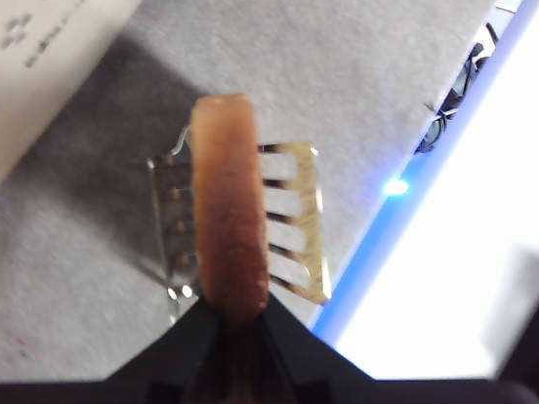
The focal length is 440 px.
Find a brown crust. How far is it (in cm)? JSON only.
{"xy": [228, 211], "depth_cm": 10.1}
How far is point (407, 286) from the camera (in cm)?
30.3
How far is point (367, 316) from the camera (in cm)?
29.9
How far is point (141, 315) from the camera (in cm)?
24.9
